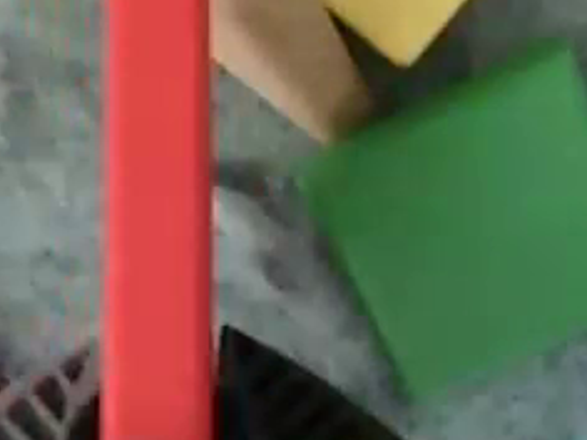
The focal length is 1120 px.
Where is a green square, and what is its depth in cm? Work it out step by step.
Pixel: (478, 222)
Opposite edges: (427, 102), (545, 349)
Apparent size = sqrt((545 - 427)**2 + (349 - 102)**2) = 274 px
Actual size ~ 3.5 cm
Distance from the camera = focal length * actual size / apparent size = 1120 * 3.5 / 274 = 14.3 cm
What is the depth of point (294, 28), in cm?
13.4
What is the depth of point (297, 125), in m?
0.143
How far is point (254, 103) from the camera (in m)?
0.143
